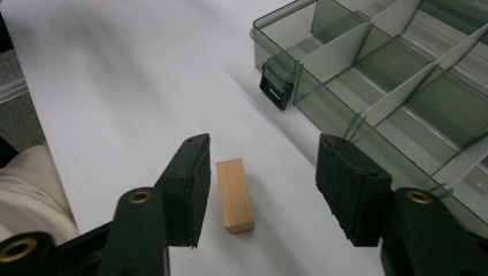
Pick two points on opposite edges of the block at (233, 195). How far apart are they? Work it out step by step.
Real span ≈ 1.4 cm
Edges: (220, 198), (247, 194)
Apparent span = √((247 − 220)² + (198 − 194)²) = 27 px
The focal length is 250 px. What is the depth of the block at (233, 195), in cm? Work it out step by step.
Distance = focal length × real span / apparent span = 250 × 1.4 / 27 = 13.0 cm
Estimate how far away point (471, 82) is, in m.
0.19
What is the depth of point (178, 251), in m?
0.14
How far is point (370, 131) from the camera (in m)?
0.13
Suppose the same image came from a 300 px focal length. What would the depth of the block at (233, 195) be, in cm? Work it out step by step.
Distance = focal length × real span / apparent span = 300 × 1.4 / 27 = 15.6 cm
